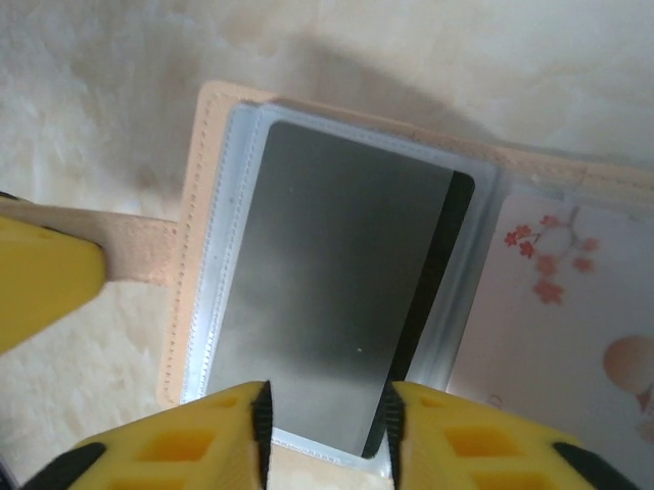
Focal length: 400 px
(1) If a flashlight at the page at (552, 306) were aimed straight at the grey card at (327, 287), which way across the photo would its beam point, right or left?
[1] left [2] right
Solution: 1
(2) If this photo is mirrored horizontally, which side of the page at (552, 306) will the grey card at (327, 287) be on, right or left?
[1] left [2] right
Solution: 2
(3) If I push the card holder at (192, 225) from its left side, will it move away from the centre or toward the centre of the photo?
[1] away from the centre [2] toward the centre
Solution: 2
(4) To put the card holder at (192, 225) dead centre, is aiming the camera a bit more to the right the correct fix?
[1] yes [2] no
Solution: 2
